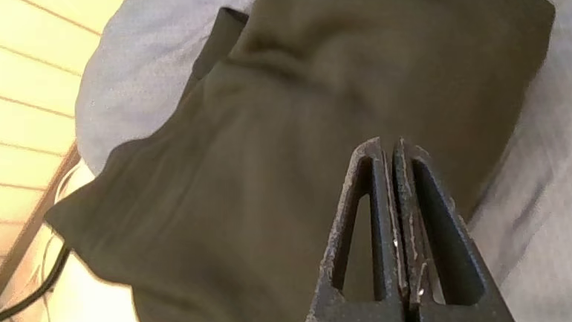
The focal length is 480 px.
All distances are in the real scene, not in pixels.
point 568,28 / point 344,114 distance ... 0.171 meters.
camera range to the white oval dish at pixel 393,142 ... White oval dish not visible.
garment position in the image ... 314,120
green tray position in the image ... Not in frame.
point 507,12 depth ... 0.247 meters.
